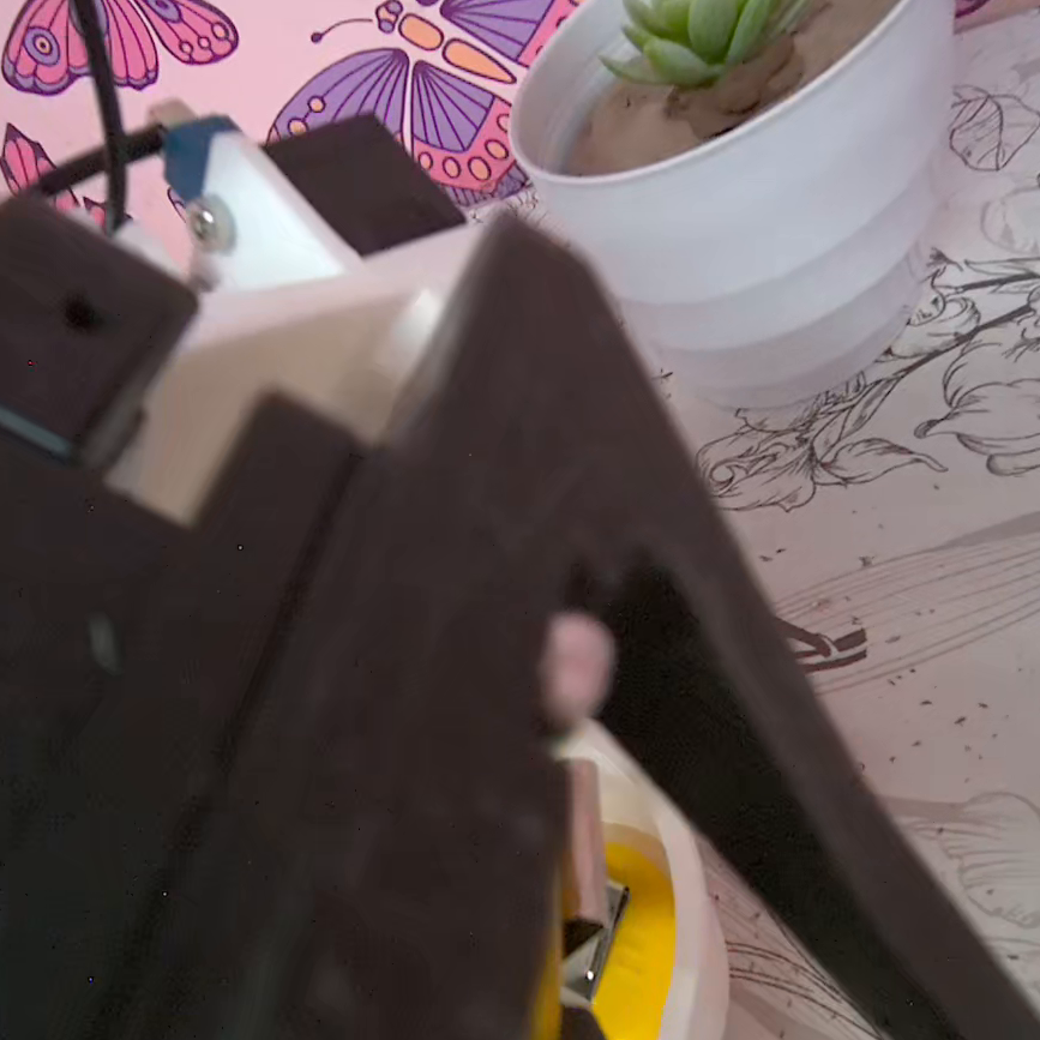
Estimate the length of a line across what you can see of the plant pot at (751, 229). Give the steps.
Real size ≈ 12.7 cm
Edge pixels: (511, 144), (939, 151)
Size in pixels = √((939 − 511)² + (151 − 144)²) = 428 px
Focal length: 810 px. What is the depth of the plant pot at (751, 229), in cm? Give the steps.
Depth = focal length × real size ÷ size in pixels = 810 × 12.7 ÷ 428 = 24.0 cm
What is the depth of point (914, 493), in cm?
25.8
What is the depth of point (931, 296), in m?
0.290
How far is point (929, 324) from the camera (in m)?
0.286
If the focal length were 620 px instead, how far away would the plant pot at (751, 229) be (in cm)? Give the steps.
Depth = focal length × real size ÷ size in pixels = 620 × 12.7 ÷ 428 = 18.4 cm
